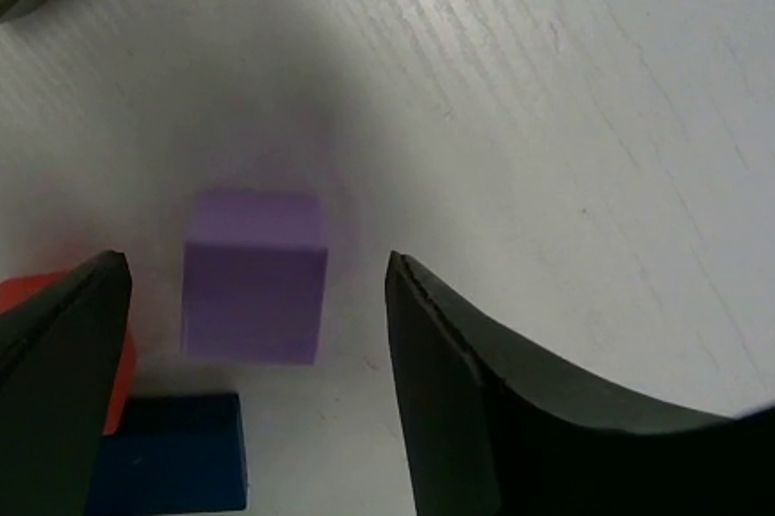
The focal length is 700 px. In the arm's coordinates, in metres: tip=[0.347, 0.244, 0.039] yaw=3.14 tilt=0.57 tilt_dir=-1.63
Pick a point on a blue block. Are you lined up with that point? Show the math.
Blue block: pixel (175, 452)
Going straight down, the gripper lands at: (256, 269)
Offset right in the picture ≈ -0.022 m
Offset up in the picture ≈ -0.058 m
Picture right, in the arm's axes = (cos(yaw), sin(yaw)) = (cos(3.14), sin(3.14)) = (-1.000, 0.002)
Picture up, in the arm's axes = (-sin(yaw), cos(yaw)) = (-0.002, -1.000)
Move = offset right * picture right + offset up * picture up = -0.022 * (-1.000, 0.002) + (-0.058) * (-0.002, -1.000) = (0.022, 0.058) m
New position = tip + move = (0.347, 0.244) + (0.022, 0.058) = (0.369, 0.302) m
Distance to move = sqrt(0.022^2 + 0.058^2) = 0.062 m
Lined up (within 0.02 m)? 0.062 >= 0.02, so no
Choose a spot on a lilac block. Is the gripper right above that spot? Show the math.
Lilac block: pixel (255, 244)
Going straight down, the gripper lands at: (256, 269)
Offset right in the picture ≈ 0.000 m
Offset up in the picture ≈ 0.008 m
Picture right, in the arm's axes = (cos(yaw), sin(yaw)) = (cos(3.14), sin(3.14)) = (-1.000, 0.002)
Picture up, in the arm's axes = (-sin(yaw), cos(yaw)) = (-0.002, -1.000)
Move = offset right * picture right + offset up * picture up = 0.000 * (-1.000, 0.002) + 0.008 * (-0.002, -1.000) = (0.000, -0.008) m
New position = tip + move = (0.347, 0.244) + (0.000, -0.008) = (0.347, 0.236) m
Distance to move = sqrt(0.000^2 + (-0.008)^2) = 0.008 m
Lined up (within 0.02 m)? 0.008 < 0.02, so yes
